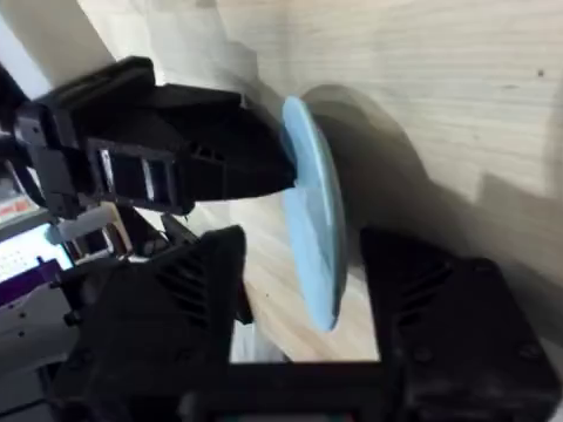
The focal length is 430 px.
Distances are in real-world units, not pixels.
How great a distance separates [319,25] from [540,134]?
10.5 centimetres

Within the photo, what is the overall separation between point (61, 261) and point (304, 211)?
1.83 meters

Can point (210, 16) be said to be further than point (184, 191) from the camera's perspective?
Yes

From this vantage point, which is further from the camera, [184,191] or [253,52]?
[253,52]

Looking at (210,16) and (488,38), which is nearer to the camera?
(488,38)

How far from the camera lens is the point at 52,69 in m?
0.23

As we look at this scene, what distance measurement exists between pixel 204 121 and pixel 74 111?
2.71 inches

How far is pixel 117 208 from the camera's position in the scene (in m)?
1.43

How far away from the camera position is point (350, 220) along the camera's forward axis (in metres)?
0.23

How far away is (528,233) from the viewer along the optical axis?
0.15 metres

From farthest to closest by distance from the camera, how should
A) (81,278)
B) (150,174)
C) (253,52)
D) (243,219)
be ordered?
(81,278)
(243,219)
(253,52)
(150,174)

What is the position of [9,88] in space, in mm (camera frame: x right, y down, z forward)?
(-146, -66, 237)

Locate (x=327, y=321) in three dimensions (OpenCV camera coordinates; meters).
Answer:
(0.021, 0.049, 0.191)

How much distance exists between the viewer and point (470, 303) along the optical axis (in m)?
0.15

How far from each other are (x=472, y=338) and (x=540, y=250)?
40 mm

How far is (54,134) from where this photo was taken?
0.700ft

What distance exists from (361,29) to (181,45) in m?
0.19

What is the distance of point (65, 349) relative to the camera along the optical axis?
41.2 centimetres

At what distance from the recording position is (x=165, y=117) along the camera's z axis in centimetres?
24.6

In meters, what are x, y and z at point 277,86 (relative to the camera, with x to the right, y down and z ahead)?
(-0.002, -0.069, 0.236)

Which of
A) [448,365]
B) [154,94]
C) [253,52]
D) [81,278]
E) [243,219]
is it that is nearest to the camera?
[448,365]

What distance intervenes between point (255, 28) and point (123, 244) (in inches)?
57.70

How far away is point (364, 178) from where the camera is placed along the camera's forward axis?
0.21 meters
